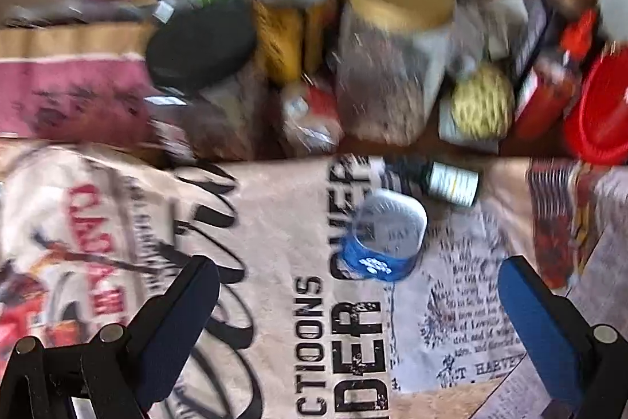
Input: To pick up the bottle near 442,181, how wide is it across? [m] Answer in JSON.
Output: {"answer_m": 0.030}
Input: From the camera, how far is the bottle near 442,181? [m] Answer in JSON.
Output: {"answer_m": 0.296}
